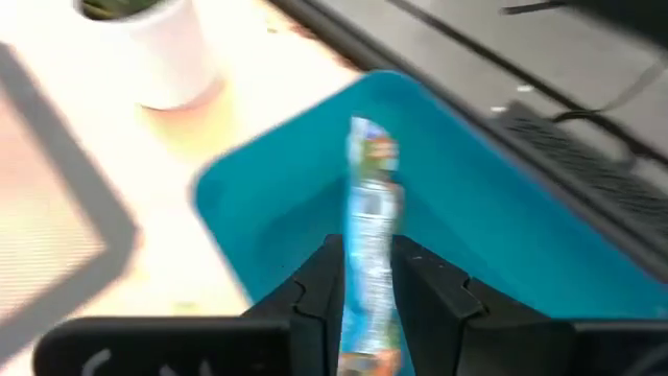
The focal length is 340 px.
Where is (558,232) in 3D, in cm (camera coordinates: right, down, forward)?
(10.1, 1.8, 15.2)

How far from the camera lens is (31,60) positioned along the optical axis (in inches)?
11.61

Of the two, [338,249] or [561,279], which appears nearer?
[338,249]

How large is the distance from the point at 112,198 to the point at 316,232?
0.454 ft

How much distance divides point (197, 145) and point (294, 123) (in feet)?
0.352

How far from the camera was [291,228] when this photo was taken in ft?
0.677

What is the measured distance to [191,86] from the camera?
0.827 feet

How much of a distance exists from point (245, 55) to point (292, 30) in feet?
0.159

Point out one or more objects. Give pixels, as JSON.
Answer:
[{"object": "open blue bin", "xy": [501, 218]}]

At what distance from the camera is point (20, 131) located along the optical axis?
0.834ft

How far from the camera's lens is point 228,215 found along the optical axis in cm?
17.9

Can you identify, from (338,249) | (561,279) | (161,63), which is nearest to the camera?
(338,249)

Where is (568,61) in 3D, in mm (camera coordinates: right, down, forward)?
(1038, -584, 1496)

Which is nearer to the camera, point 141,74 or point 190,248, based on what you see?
point 190,248

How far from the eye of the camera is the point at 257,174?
0.570ft

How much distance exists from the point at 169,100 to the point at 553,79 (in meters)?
1.638

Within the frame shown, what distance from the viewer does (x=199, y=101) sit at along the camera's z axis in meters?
0.264

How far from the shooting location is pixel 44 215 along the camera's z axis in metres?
0.217
